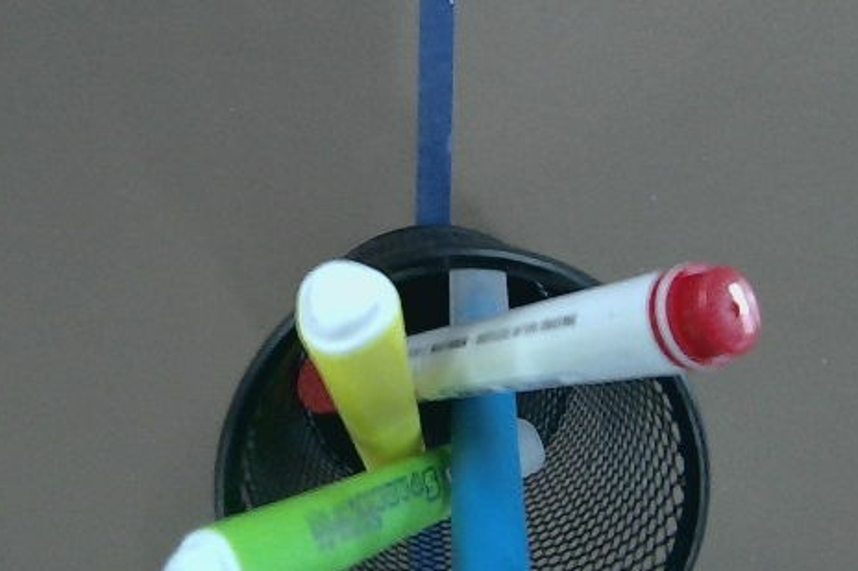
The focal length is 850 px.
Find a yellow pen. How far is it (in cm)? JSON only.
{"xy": [357, 357], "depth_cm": 13.0}
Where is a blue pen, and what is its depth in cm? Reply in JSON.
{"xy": [485, 553], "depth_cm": 15.5}
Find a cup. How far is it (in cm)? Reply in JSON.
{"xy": [664, 533], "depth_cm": 17.5}
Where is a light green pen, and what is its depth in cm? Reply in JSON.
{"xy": [315, 533], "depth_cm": 14.0}
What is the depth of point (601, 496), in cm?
19.9
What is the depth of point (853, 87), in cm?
24.7
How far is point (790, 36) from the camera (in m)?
0.245
